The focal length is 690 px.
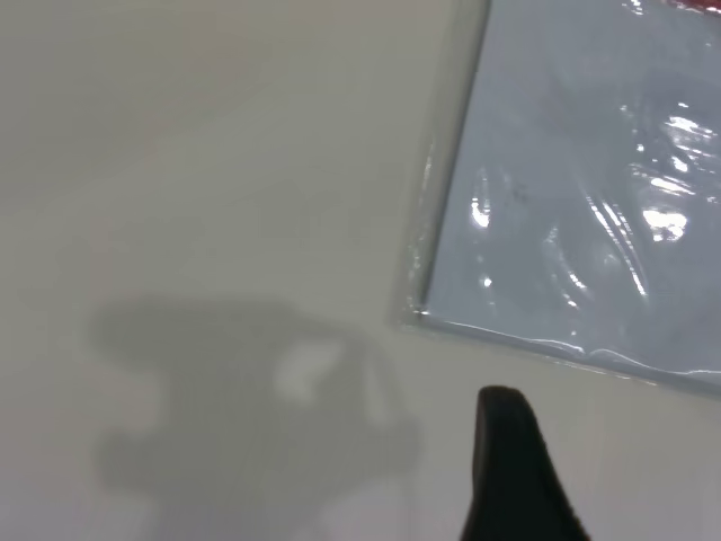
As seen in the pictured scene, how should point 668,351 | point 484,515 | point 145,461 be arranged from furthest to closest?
point 668,351, point 145,461, point 484,515

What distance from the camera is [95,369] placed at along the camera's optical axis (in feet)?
1.069

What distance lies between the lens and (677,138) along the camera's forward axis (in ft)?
1.316

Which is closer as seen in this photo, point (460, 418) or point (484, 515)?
point (484, 515)

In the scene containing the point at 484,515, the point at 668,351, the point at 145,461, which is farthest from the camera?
the point at 668,351

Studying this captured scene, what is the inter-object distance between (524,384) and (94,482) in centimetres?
21.7

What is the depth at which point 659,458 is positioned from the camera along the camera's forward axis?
37.9 cm

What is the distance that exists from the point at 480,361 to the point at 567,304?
59 millimetres

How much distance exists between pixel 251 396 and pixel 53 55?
19.2 centimetres

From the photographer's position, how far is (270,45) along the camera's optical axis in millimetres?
361

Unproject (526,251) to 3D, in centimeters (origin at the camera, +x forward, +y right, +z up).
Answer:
(37.6, 8.6, 1.5)

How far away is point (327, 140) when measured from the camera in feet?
1.186

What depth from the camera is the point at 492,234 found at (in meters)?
0.373

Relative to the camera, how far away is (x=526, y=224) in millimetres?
378

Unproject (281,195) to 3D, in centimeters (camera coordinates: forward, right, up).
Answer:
(35.3, -4.5, 4.3)

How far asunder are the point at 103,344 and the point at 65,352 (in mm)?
16

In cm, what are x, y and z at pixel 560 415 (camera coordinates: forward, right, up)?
(37.0, 10.2, -7.3)

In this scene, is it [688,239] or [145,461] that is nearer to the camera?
[145,461]

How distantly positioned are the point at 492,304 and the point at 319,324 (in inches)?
3.70

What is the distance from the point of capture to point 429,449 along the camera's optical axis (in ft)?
1.159

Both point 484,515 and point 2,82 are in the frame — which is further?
point 2,82

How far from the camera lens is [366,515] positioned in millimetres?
343

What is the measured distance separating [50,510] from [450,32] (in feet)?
1.027
